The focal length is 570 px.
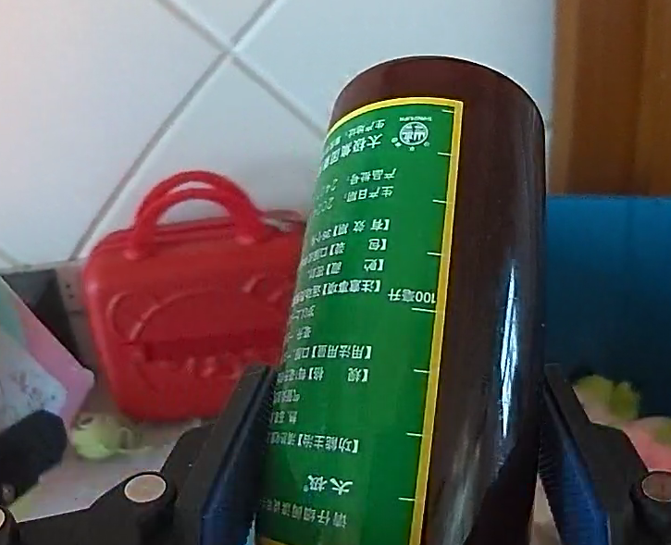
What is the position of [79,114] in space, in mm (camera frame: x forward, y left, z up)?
(655, 331, 192)

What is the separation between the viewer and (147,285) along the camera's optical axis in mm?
593

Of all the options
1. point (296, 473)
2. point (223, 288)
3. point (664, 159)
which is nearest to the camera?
point (296, 473)

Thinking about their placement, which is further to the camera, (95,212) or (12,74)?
(95,212)

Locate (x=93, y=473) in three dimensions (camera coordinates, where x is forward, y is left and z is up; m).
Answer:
(0.606, 0.291, -0.239)

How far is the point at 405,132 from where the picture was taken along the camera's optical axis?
0.11 meters

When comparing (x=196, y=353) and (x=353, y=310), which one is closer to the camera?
(x=353, y=310)

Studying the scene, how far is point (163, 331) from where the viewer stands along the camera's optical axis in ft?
2.02

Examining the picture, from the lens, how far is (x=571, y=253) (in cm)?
54.2

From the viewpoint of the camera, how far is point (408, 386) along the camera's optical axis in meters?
0.09

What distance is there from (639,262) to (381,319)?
0.54 metres

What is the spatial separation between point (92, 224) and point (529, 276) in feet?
2.36

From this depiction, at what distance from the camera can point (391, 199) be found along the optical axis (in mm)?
101

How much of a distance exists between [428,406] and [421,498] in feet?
0.05

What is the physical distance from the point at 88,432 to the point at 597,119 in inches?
29.28

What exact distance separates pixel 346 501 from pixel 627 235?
1.751 feet

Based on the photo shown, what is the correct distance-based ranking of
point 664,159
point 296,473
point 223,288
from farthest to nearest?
point 664,159 > point 223,288 > point 296,473

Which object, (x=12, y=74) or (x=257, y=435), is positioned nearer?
(x=257, y=435)

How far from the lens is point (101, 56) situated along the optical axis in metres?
0.63

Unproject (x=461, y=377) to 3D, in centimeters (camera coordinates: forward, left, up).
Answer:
(9.1, -2.0, -1.7)

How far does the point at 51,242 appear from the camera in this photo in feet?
2.35

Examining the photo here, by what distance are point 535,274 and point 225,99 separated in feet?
2.11

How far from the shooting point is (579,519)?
0.08 metres
